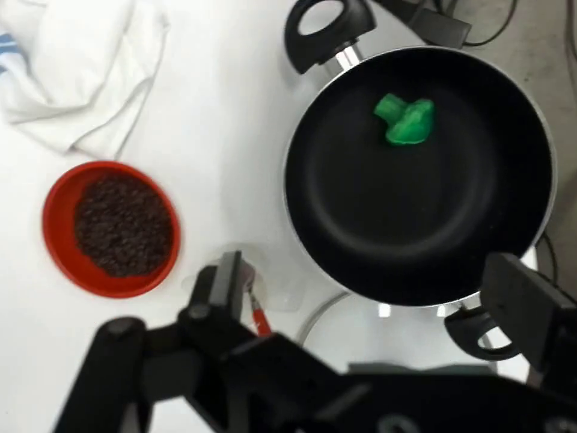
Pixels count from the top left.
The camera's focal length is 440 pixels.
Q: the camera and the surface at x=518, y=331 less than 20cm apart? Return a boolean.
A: True
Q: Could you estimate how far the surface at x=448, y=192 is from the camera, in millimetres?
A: 512mm
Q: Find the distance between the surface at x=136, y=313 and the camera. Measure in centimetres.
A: 56.8cm
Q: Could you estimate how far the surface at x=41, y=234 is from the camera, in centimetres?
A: 54.8cm
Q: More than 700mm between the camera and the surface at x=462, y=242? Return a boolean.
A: False
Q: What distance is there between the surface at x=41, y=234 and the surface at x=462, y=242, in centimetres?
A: 51.1cm
